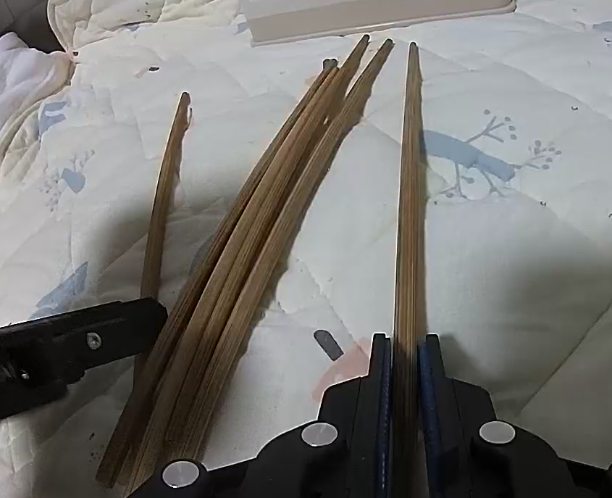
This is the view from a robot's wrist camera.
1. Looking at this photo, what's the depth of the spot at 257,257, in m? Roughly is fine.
Somewhere near 0.17m.
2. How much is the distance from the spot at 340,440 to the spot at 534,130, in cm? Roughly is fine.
Just about 15cm.
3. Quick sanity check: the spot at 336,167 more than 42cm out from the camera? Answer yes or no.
No.
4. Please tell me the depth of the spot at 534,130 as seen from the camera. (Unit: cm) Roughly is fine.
Close to 16cm.
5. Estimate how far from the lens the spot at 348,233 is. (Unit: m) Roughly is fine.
Somewhere near 0.17m.
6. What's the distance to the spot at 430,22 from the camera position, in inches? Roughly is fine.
It's 10in away.
